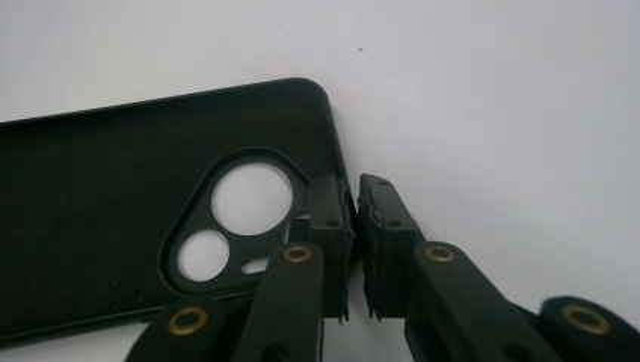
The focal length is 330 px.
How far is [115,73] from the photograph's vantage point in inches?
5.68

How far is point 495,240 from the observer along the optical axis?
0.370ft

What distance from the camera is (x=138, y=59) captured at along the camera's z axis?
0.148 m

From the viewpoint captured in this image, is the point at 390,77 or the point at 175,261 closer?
the point at 175,261

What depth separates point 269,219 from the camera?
0.098m

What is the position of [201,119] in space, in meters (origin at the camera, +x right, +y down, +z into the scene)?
(-0.041, -0.021, 0.114)

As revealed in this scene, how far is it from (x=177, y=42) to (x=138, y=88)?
0.097ft

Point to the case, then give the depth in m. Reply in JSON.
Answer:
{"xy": [113, 187], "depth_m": 0.100}

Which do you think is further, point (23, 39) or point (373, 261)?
point (23, 39)

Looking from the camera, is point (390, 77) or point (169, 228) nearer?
point (169, 228)

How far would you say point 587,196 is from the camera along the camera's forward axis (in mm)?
120

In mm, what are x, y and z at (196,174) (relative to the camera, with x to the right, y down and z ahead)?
(-38, -2, 102)

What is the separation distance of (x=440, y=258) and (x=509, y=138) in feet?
0.296

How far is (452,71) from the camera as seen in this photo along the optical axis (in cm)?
14.6

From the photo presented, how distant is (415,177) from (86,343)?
113 mm

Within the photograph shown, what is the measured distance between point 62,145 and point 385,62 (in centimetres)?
12.9

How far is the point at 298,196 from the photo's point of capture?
101 mm

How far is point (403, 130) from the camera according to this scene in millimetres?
132
